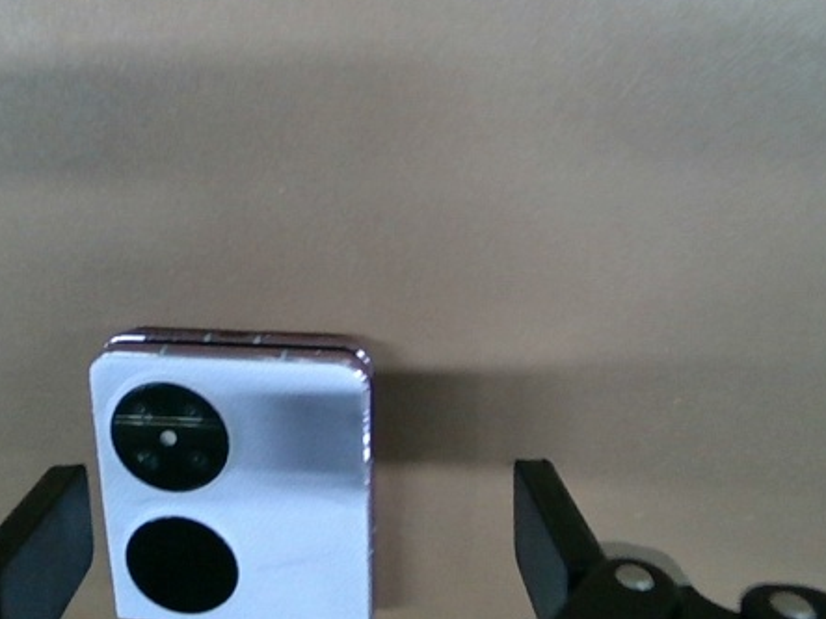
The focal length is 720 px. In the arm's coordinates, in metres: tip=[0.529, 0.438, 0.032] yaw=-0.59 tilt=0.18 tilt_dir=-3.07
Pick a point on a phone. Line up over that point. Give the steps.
Phone: pixel (231, 434)
Where the gripper would land: (317, 432)
Offset right in the image ≈ -0.023 m
Offset up in the image ≈ -0.002 m
Image right, in the arm's axes = (cos(yaw), sin(yaw)) = (cos(-0.59), sin(-0.59)) = (0.831, -0.556)
Image up, in the arm's axes = (-sin(yaw), cos(yaw)) = (0.556, 0.831)
Move = offset right × image right + offset up × image up = -0.023 × (0.831, -0.556) + (-0.002) × (0.556, 0.831) = (-0.020, 0.011) m
Target = tip + move = (0.529, 0.438) + (-0.020, 0.011) = (0.509, 0.449) m
Distance to move = √((-0.020)² + 0.011²) = 0.023 m
Already lined up (within 0.02 m)? 0.023 ≥ 0.02, so no
